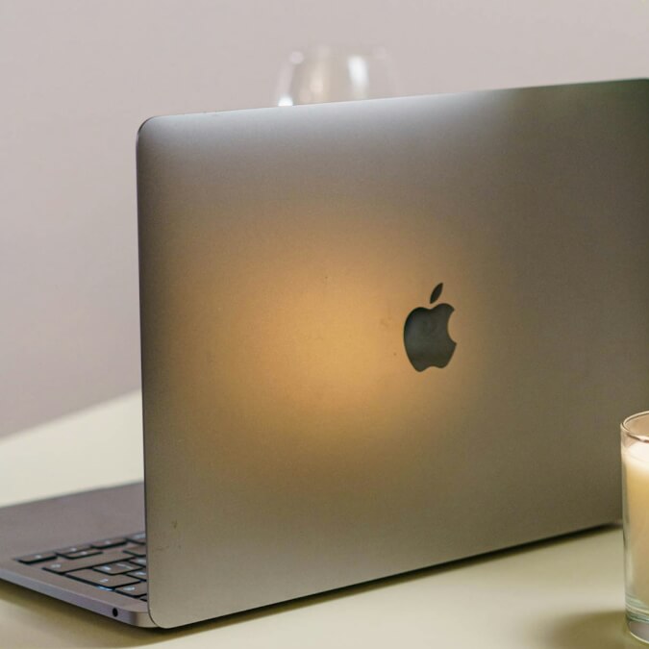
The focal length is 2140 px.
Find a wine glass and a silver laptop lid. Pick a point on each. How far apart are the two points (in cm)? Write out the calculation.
Wine glass: pixel (336, 75), depth ≈ 140.9 cm
Silver laptop lid: pixel (336, 358), depth ≈ 94.3 cm
Difference across the image ≈ 18.6 cm
Depth difference = 140.9 - 94.3 = 46.6 cm
Straight-line distance = √(difference across the image² + depth difference²) = √(18.6² + 46.6²) = 50.2 cm
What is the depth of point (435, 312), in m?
0.978
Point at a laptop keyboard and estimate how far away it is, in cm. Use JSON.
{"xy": [100, 563], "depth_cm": 97.4}
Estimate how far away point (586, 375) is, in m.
1.040
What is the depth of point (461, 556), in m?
1.006
